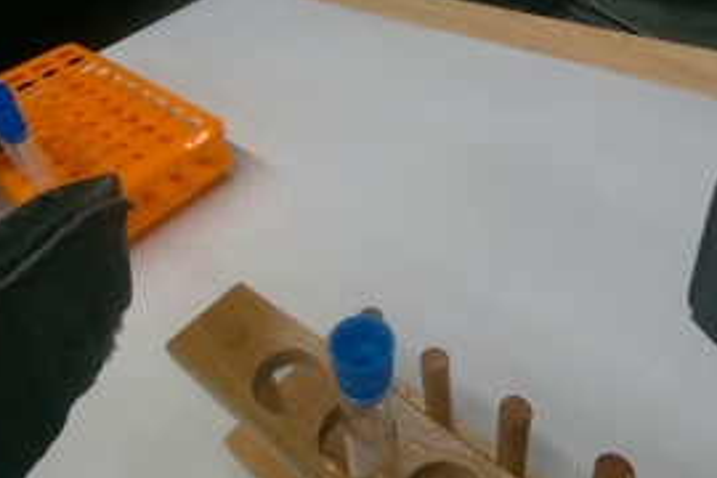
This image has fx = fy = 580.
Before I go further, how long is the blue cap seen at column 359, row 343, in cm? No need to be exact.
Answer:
Approximately 2 cm.
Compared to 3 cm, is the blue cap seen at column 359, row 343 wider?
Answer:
No.
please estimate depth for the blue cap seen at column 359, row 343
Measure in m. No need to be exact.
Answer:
Approximately 0.14 m.
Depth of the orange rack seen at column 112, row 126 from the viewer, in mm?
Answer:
Approximately 395 mm.
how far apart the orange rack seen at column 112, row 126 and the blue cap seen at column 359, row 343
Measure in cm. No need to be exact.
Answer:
Approximately 31 cm.
